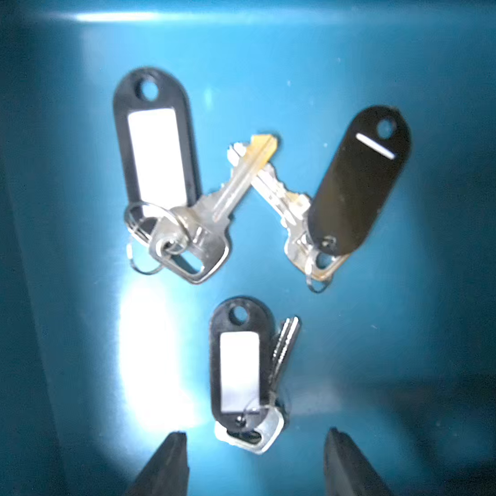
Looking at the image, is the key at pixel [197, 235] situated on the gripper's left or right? Left, as far as I can tell.
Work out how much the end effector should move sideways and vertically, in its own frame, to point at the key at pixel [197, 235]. Shift 0.020 m left and 0.053 m up.
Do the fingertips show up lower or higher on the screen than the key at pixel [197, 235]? In the picture, the fingertips appear lower than the key at pixel [197, 235].
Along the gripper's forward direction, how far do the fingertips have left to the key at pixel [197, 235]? Looks like 0.033 m.
